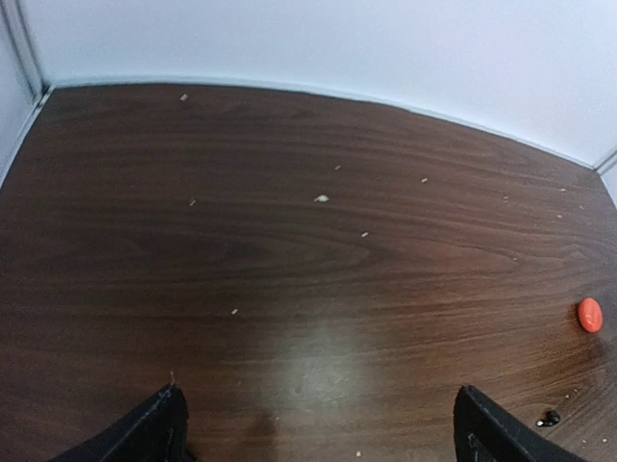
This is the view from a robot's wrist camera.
1. Sideways move to line up with the red case at 590,315, please. Roughly is fine.
37 cm to the right.
2. Along the approach direction, how far is the red case at 590,315 past the fingertips? Roughly is fine.
Around 20 cm.
